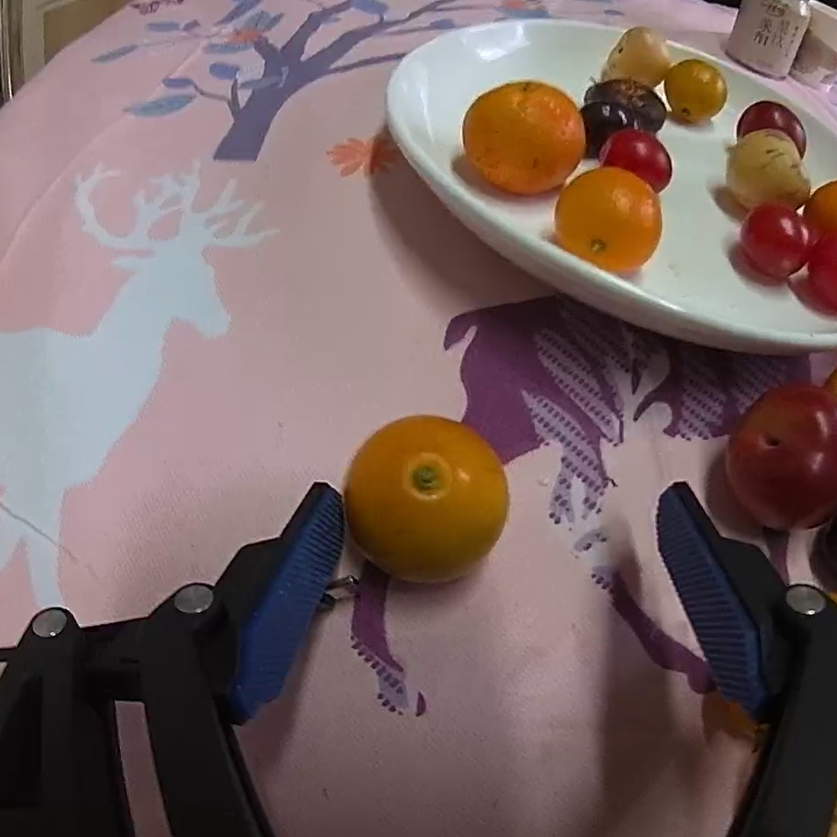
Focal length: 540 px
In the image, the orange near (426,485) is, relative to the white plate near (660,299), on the left.
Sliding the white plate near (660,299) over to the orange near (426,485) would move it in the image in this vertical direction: down.
